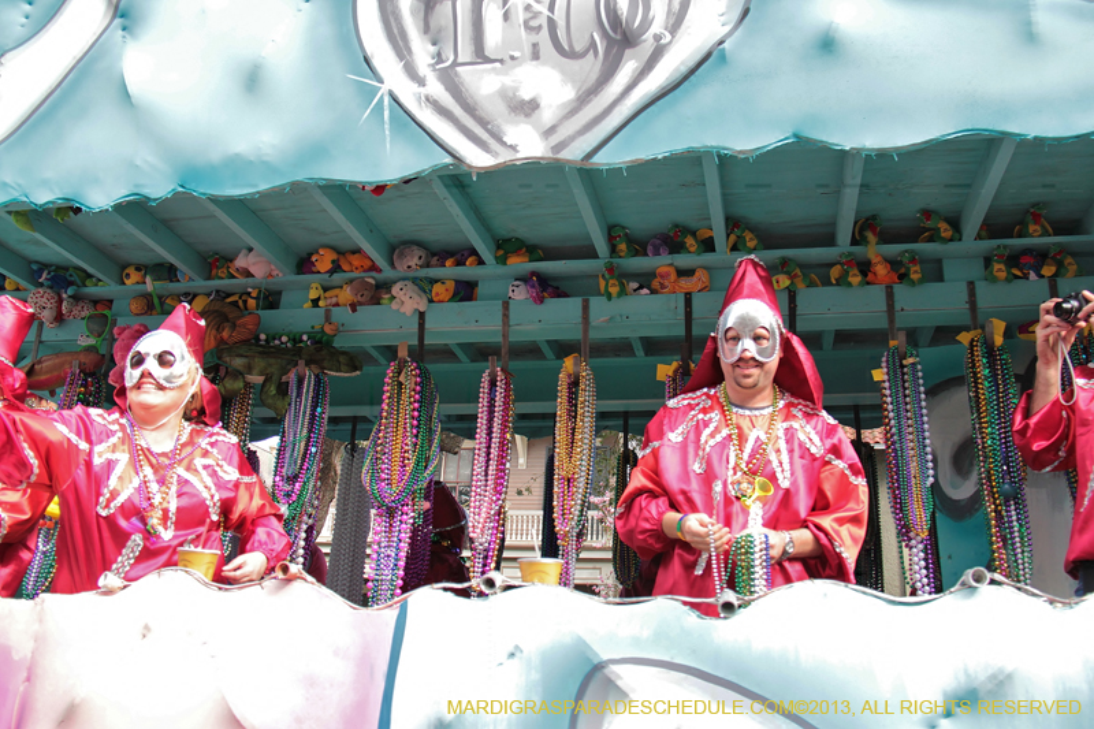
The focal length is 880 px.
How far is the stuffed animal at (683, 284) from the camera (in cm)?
422.7
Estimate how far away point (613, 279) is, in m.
4.254
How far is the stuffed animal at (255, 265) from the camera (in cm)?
444.9
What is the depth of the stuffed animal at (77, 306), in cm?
489.1
